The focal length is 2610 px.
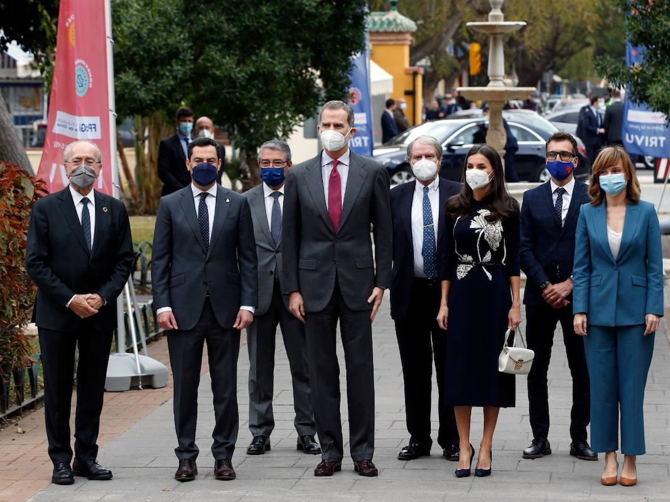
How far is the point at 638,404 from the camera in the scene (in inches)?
544

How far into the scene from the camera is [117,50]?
3385 cm

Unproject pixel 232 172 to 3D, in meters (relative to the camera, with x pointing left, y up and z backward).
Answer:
(1.72, 1.32, -44.06)

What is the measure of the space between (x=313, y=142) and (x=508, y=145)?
24.1 meters

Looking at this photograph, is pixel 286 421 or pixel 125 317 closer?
pixel 286 421

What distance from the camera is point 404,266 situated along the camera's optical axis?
582 inches

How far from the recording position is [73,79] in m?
19.1

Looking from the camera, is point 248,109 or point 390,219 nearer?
point 390,219

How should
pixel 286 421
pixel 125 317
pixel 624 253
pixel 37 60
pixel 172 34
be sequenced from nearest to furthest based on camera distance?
1. pixel 624 253
2. pixel 286 421
3. pixel 125 317
4. pixel 37 60
5. pixel 172 34

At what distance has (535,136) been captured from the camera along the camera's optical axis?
52051mm

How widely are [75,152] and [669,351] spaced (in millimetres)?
8979

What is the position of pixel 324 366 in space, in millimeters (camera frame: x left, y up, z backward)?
(59, -640, -14517)

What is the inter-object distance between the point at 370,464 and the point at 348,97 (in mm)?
22164

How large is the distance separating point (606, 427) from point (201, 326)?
2293 mm

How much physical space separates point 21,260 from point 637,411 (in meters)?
5.43

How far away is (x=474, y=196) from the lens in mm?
14351

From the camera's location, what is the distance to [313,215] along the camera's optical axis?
14.3 meters

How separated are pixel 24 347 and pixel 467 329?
4819 millimetres

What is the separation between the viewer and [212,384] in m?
14.5

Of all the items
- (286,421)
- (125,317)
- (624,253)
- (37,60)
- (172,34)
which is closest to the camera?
(624,253)

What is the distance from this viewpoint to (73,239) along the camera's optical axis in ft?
46.6

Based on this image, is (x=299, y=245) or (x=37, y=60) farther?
(x=37, y=60)

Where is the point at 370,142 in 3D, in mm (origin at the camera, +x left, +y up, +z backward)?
(-534, 1625, -38966)
